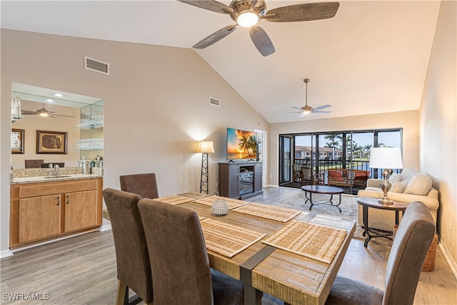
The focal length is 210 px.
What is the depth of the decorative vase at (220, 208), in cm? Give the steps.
Edges: (211, 207), (228, 207)
Actual span ≈ 14.5 cm
Apparent span = 228 - 211 = 17 px
Depth = focal length · actual span / apparent span = 210 · 14.5 / 17 = 179.1 cm
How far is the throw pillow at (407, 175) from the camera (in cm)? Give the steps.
Edges: (400, 173), (416, 173)
Actual span ≈ 35.0 cm
Apparent span = 416 - 400 = 16 px
Depth = focal length · actual span / apparent span = 210 · 35.0 / 16 = 459.4 cm
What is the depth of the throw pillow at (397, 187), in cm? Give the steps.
Edges: (389, 191), (406, 181)
Actual span ≈ 33.7 cm
Apparent span = √((406 - 389)² + (191 - 181)²) = 20 px
Depth = focal length · actual span / apparent span = 210 · 33.7 / 20 = 353.9 cm
